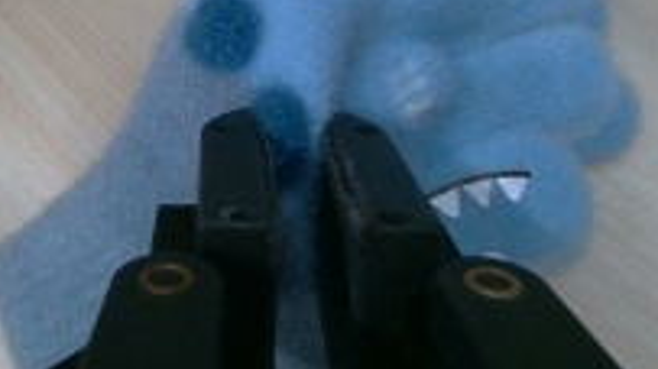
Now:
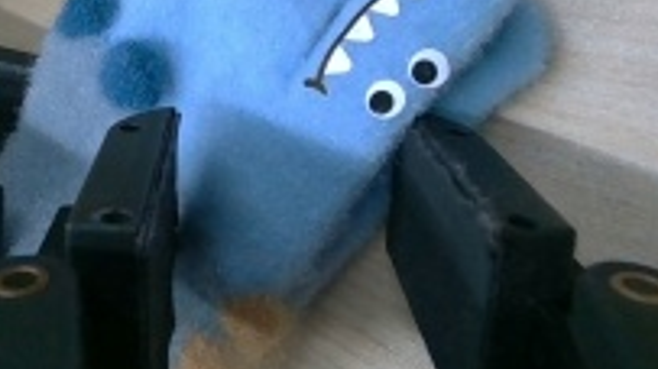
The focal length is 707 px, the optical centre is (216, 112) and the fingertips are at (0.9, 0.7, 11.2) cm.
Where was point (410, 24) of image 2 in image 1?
[494, 221]
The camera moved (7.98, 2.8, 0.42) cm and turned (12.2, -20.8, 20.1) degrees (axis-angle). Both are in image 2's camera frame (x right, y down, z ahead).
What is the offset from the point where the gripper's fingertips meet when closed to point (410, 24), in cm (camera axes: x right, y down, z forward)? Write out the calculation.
In image 1: (494, 221)
Lens distortion: small
Corrected for the turn = (494, 221) rotated by (-12.2, 20.8, -20.1) degrees = (942, 240)
Disparity in x = 942 - 410 = 532 px
Pixels from centre = 942 - 216 = 726 px
Depth = (focal length * move right - pixels from centre * move ahead) / disparity = (707 * 7.98 - 726 * 0.42) / 532 = (5641.86 - 304.92) / 532 = 5336.94 / 532 = 10.0 cm
Right of the camera = (x - centre x) * depth / focal length = (410 - 216) * 10.0 / 707 = 2.7 cm
Down from the camera = (y - centre y) * depth / focal length = (24 - 112) * 10.0 / 707 = -1.2 cm
Offset = (right, down, depth) - fingertips = (2.7, -1.2, 10.0) - (0.9, 0.7, 11.2) = (1.8, -1.9, -1.2) cm
Would the fingertips close on that exact spot? no
